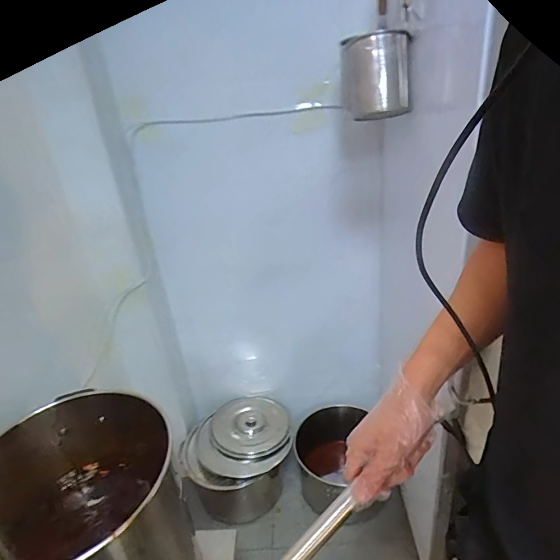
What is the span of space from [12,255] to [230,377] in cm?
99.4

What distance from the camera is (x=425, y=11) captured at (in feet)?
2.57

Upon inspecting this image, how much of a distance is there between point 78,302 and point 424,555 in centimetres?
126.0

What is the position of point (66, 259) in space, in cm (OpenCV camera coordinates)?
(-55.6, -5.2, 105.7)

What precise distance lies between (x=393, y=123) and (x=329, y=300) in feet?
2.22

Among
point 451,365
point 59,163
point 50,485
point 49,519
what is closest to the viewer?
point 451,365

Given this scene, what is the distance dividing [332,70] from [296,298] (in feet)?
2.75

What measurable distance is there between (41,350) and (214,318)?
60.3 centimetres

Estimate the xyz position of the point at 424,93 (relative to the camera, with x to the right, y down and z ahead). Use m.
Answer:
(0.298, -0.386, 0.841)

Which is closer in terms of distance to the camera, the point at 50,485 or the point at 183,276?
the point at 50,485

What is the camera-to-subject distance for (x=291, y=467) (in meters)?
1.64

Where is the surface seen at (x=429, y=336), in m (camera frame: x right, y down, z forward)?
(0.174, 0.066, 0.474)

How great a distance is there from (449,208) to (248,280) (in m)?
0.77

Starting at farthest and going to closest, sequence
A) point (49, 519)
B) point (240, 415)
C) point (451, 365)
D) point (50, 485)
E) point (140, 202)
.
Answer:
point (240, 415) → point (140, 202) → point (50, 485) → point (49, 519) → point (451, 365)

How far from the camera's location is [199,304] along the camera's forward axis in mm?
1575

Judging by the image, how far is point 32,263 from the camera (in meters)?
1.03

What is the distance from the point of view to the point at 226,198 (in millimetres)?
1374

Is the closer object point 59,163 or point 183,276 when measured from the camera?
point 59,163

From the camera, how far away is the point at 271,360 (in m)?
1.63

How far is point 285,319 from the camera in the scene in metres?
1.63

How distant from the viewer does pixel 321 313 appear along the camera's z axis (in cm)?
161.3

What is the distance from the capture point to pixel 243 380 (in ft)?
5.70

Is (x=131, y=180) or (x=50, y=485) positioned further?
(x=131, y=180)
